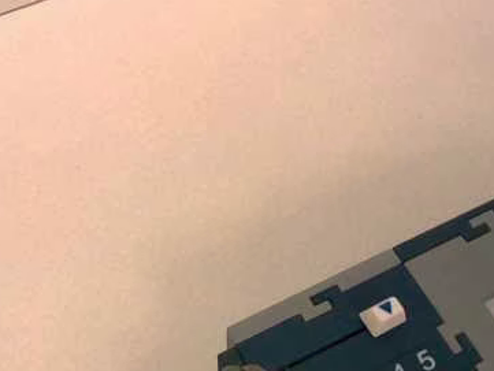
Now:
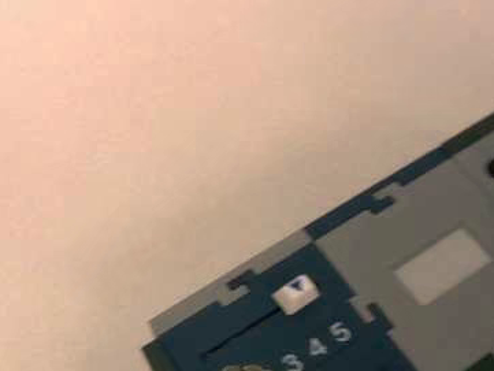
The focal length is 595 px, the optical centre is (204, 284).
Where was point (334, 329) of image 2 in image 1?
[420, 356]
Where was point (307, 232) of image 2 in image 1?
[396, 252]
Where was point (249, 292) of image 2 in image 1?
[333, 308]
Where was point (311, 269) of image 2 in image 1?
[399, 291]
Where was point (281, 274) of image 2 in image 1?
[368, 294]
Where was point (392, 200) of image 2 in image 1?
[486, 229]
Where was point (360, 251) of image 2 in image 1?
[450, 278]
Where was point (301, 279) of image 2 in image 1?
[390, 302]
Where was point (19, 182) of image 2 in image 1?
[93, 173]
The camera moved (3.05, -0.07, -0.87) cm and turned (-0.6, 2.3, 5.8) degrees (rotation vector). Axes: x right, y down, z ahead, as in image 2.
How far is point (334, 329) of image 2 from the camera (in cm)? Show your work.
Same point in image 1: (420, 356)
Lens distortion: small
Corrected for the turn = (420, 356) rotated by (0.6, -2.3, -5.8) degrees = (399, 328)
Parallax in x = 399 - 334 = 65 px
Pixels from centre = 399 - 204 = 195 px
Depth = (focal length × move right - pixels from centre × move ahead) / parallax = (595 × 3.05 - 195 × (-0.87)) / 65 = (1814.75 - (-169.65)) / 65 = 1984.4 / 65 = 30.5 cm
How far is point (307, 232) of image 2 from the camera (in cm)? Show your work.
Same point in image 1: (396, 252)
Lens distortion: small
Corrected for the turn = (396, 252) rotated by (0.6, -2.3, -5.8) degrees = (366, 228)
Parallax in x = 366 - 307 = 59 px
Pixels from centre = 366 - 204 = 162 px
Depth = (focal length × move right - pixels from centre × move ahead) / parallax = (595 × 3.05 - 162 × (-0.87)) / 59 = (1814.75 - (-140.94)) / 59 = 1955.69 / 59 = 33.1 cm
